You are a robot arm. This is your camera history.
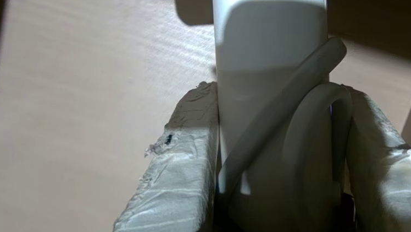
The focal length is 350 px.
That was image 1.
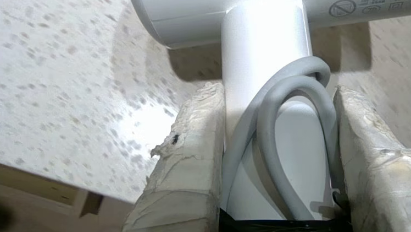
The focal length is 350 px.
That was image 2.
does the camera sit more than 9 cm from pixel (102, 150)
Yep
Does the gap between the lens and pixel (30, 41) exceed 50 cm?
Nope
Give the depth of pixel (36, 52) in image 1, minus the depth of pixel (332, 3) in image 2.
8.0 cm
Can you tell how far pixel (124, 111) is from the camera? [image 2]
Approximately 21.8 cm
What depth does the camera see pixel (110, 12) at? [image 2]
Approximately 22.6 cm
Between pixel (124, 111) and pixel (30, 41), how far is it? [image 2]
Approximately 6.8 cm
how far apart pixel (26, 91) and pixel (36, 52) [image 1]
Approximately 2.3 cm
